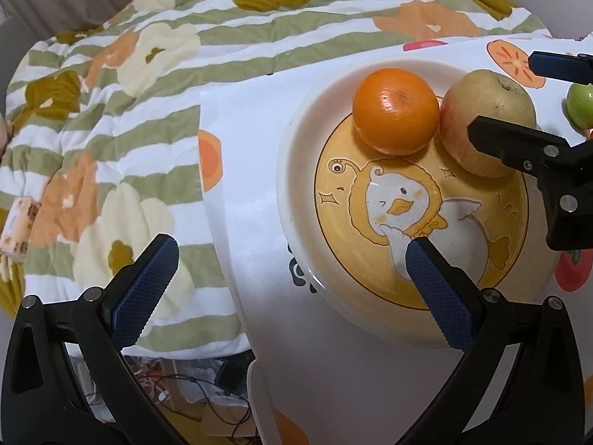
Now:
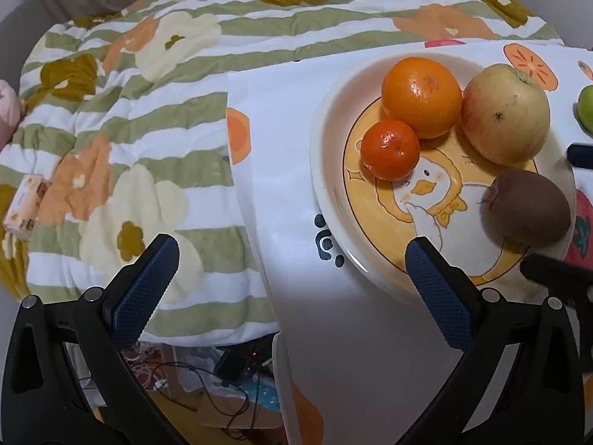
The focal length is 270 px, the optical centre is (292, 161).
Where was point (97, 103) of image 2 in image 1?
[81, 121]
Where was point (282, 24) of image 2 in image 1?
[260, 31]
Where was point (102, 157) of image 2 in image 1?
[89, 176]
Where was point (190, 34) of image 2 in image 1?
[170, 46]
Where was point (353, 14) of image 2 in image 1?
[332, 16]
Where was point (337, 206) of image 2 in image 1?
[305, 235]
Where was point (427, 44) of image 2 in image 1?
[406, 48]
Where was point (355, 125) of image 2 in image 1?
[327, 144]
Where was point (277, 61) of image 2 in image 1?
[256, 70]
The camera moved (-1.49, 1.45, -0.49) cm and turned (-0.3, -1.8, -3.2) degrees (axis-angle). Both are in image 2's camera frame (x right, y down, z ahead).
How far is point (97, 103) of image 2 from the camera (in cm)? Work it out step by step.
Match in image 1: (81, 121)
Lens distortion: too large to triangulate
Depth ≈ 55.4 cm
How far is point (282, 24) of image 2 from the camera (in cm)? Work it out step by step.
Match in image 1: (260, 31)
Lens distortion: too large to triangulate
Depth ≈ 60.0 cm
